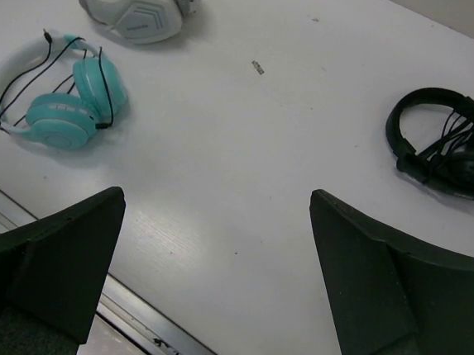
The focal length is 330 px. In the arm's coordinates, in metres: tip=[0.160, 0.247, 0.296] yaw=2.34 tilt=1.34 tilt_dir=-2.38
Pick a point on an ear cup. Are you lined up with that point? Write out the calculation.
Ear cup: pixel (61, 121)
Going straight down, the gripper lands at: (219, 272)
Offset right in the image ≈ -0.201 m
Offset up in the image ≈ 0.169 m
Image right, in the arm's axes = (cos(yaw), sin(yaw)) = (cos(2.34), sin(2.34)) = (-0.696, 0.718)
Image up, in the arm's axes = (-sin(yaw), cos(yaw)) = (-0.718, -0.696)
Move = offset right · image right + offset up · image up = -0.201 · (-0.696, 0.718) + 0.169 · (-0.718, -0.696) = (0.019, -0.262) m
Goal = tip + move = (0.160, 0.247) + (0.019, -0.262) = (0.179, -0.015) m
Distance to move = √(0.019² + (-0.262)²) = 0.263 m
Lined up (within 0.02 m)? 0.263 ≥ 0.02, so no
